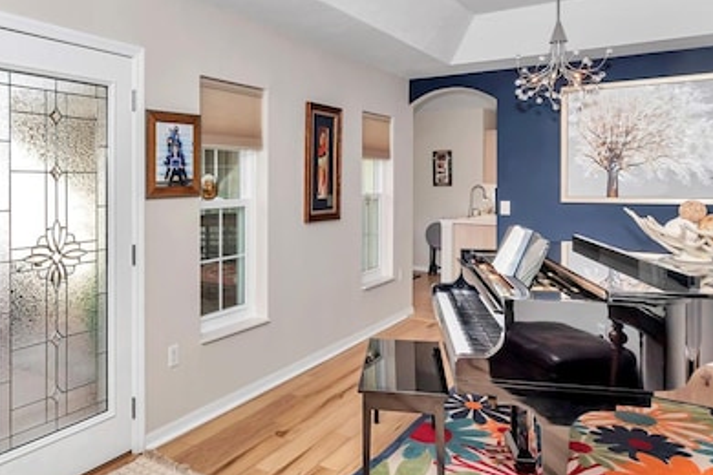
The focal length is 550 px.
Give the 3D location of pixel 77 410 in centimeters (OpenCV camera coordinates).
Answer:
(-134, 82, 261)

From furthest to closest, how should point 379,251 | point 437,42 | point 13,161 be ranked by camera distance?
point 379,251 → point 437,42 → point 13,161

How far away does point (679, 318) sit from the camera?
230 cm

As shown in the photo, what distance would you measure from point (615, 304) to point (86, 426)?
2.39 metres

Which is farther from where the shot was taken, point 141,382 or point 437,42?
point 437,42

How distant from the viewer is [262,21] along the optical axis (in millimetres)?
3434

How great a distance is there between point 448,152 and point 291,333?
5315mm

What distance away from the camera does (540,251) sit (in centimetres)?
265

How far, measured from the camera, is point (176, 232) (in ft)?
9.97

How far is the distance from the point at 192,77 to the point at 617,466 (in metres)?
2.97

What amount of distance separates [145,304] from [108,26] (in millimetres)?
1432

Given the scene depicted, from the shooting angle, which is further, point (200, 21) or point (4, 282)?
point (200, 21)

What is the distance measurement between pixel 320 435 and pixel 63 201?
6.05 feet

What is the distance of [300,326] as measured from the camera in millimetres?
4154

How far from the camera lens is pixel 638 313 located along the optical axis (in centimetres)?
224

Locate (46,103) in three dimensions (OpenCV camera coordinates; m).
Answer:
(-1.39, -0.60, 2.29)

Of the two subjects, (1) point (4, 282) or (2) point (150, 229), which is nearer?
(1) point (4, 282)

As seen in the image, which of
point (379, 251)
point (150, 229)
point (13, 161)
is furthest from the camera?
point (379, 251)

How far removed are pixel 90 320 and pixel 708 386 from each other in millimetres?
4024

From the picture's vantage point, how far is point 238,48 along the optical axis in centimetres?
334

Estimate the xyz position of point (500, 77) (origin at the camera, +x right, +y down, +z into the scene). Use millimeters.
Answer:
(1293, -1480, 5129)

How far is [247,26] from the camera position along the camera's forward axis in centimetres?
339

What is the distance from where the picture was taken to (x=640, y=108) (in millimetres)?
4651
